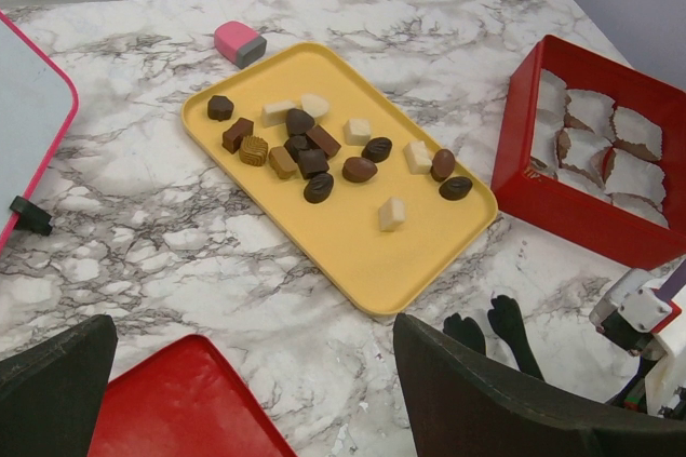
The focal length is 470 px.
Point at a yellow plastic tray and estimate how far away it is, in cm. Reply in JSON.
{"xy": [380, 265], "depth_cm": 45.4}
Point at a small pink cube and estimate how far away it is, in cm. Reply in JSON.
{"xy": [241, 43], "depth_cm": 52.9}
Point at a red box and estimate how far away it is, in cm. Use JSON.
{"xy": [536, 199], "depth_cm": 48.7}
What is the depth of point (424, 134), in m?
0.531
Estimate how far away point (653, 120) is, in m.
0.613
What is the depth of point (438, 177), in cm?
50.8
